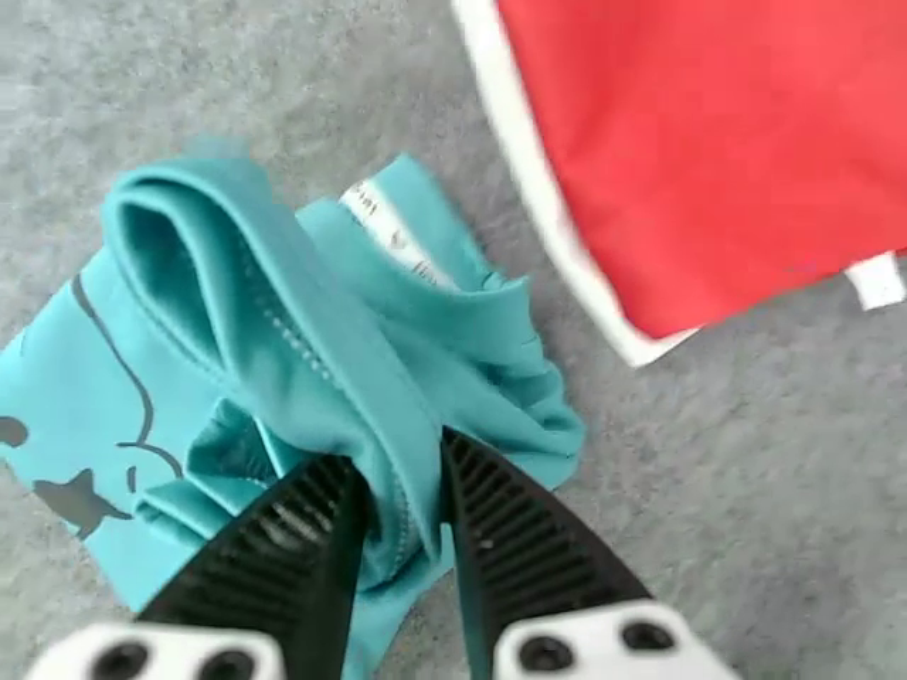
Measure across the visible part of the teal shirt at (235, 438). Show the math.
True span ≈ 16.1 cm
Edge pixels: (102, 573), (456, 214)
Span in pixels = √((456 - 102)² + (573 - 214)²) = 504 px
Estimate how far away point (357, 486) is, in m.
0.114
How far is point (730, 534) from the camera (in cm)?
24.2
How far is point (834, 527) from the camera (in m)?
0.249
